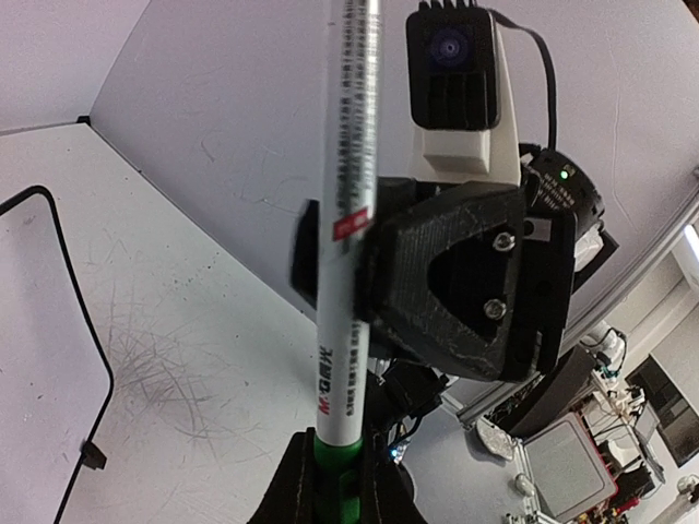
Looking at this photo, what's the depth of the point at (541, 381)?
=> 106.0 cm
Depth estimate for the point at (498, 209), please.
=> 9.9 cm
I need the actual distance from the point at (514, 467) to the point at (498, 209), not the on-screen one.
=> 89.9 cm
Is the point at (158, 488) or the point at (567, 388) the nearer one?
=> the point at (158, 488)
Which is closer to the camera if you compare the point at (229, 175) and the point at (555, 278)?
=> the point at (555, 278)
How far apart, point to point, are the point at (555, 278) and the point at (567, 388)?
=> 144.2 cm
